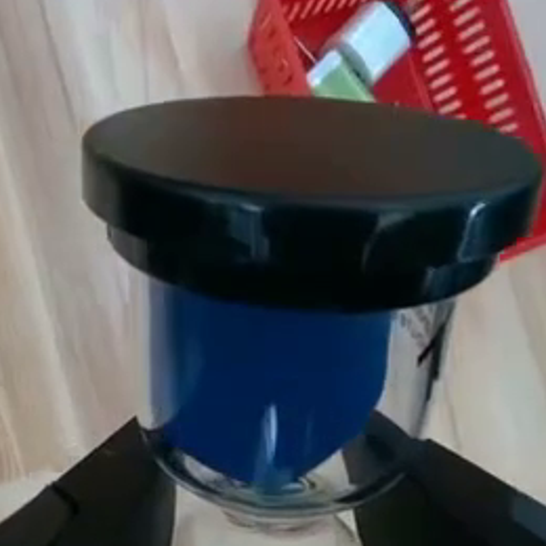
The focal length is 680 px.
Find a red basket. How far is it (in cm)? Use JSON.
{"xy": [460, 78], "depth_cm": 33.2}
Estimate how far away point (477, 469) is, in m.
0.08
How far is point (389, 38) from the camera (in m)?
0.32
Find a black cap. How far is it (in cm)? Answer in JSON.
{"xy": [278, 200], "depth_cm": 5.1}
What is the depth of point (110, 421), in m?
0.30
